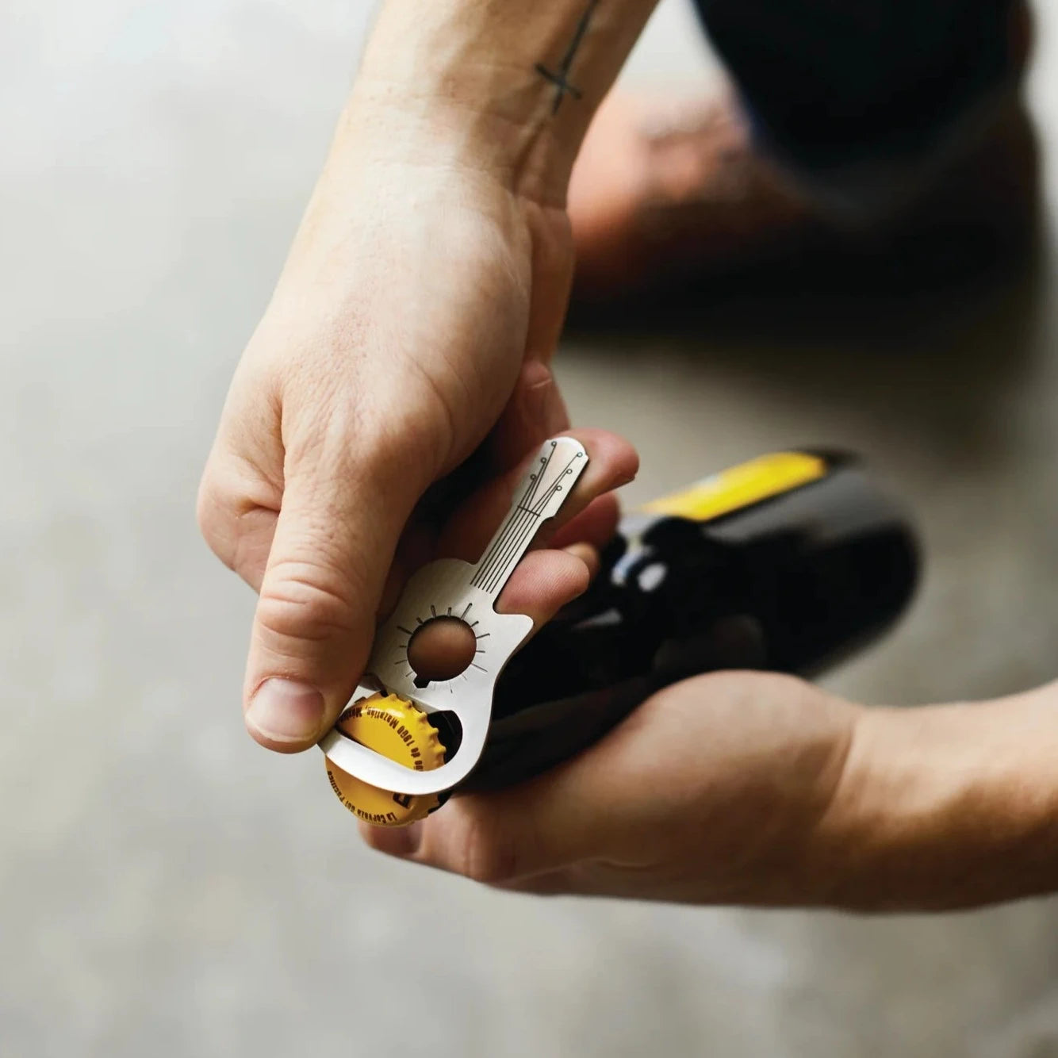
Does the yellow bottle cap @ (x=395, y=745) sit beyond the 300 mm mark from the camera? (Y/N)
Y
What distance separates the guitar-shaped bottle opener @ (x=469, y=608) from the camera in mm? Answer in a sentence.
Seen from the camera, the guitar-shaped bottle opener @ (x=469, y=608) lies at a depth of 410 mm.
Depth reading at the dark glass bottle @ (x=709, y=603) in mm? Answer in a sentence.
The camera is separated from the dark glass bottle @ (x=709, y=603) by 493 mm.
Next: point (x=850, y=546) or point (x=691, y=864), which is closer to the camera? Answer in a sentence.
Comparing point (x=850, y=546) and point (x=691, y=864), the smaller distance from the camera belongs to point (x=691, y=864).
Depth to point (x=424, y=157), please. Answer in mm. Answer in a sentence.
From where the picture was taken, point (x=424, y=157) is about 458 mm away.
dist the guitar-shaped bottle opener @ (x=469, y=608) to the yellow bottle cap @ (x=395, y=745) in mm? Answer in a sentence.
Between the guitar-shaped bottle opener @ (x=469, y=608) and the yellow bottle cap @ (x=395, y=745), the distance is 42 mm.
